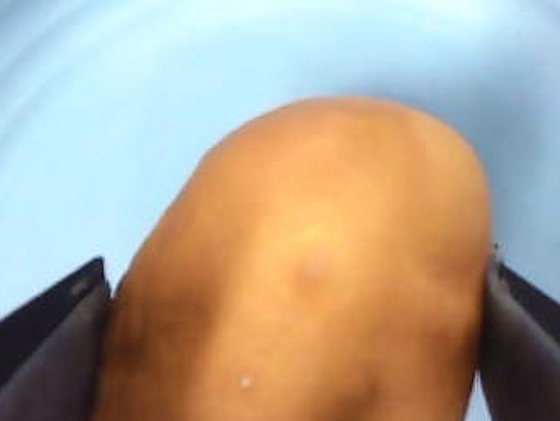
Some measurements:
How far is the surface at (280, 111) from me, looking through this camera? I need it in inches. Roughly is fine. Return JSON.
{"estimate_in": 5}
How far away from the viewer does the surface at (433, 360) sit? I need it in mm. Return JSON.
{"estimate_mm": 106}
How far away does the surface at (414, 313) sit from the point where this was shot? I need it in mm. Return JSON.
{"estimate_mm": 104}
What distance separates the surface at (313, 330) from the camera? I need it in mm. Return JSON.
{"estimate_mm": 97}
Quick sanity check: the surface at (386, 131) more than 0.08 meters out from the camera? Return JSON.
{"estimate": true}
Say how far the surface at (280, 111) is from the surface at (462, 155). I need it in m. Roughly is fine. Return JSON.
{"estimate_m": 0.03}
